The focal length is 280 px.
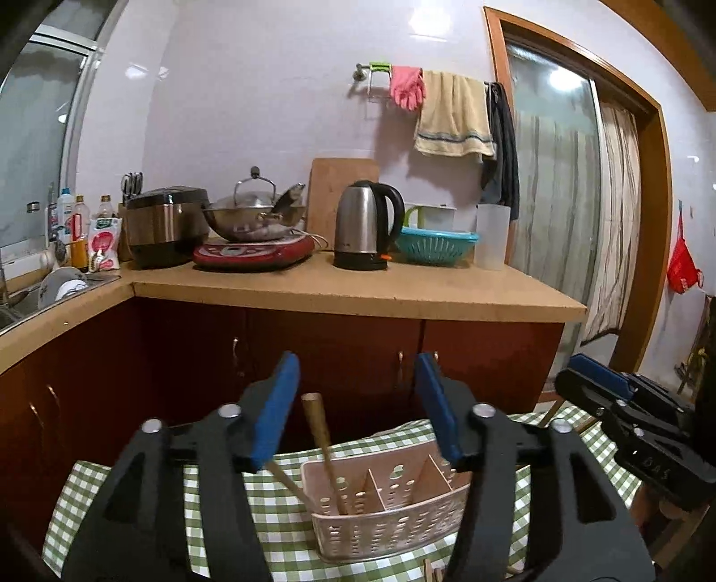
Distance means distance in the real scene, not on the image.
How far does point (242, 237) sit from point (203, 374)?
14.88 inches

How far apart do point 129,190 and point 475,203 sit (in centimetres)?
131.1

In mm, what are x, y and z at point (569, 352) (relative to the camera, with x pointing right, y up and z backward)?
(1295, -389, -1294)

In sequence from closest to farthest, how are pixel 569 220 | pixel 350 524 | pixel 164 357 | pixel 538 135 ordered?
pixel 350 524 → pixel 164 357 → pixel 538 135 → pixel 569 220

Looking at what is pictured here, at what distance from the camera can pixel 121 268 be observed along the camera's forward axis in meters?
0.650

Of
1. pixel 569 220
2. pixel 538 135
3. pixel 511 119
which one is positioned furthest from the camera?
pixel 569 220

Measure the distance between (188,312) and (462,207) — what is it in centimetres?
98.5

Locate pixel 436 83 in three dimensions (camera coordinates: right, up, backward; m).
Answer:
(0.288, 0.757, -0.776)

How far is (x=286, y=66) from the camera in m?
0.855

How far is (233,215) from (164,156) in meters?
0.808

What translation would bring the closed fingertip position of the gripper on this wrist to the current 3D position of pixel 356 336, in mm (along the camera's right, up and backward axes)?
(-2, -59, -410)

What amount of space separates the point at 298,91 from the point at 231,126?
1.040 ft

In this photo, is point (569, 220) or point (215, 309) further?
point (569, 220)

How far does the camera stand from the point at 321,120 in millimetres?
927

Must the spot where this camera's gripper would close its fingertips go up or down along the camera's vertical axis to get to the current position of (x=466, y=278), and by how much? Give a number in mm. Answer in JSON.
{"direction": "up", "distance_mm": 63}

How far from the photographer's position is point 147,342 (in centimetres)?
58.9

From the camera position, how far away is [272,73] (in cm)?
86.4

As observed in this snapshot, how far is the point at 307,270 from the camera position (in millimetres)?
693

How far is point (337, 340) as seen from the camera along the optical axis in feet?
1.787

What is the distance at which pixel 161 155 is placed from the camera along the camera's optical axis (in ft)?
3.173

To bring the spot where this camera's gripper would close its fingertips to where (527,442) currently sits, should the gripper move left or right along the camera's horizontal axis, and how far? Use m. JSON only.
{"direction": "right", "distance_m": 0.055}

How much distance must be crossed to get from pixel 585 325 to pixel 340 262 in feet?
4.923

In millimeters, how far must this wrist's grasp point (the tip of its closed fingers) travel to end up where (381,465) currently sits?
155

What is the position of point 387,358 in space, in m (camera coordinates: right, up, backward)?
(0.060, -0.143, -0.552)

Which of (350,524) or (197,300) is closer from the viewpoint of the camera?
(350,524)

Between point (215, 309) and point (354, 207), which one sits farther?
point (354, 207)

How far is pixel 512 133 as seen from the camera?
0.799 metres
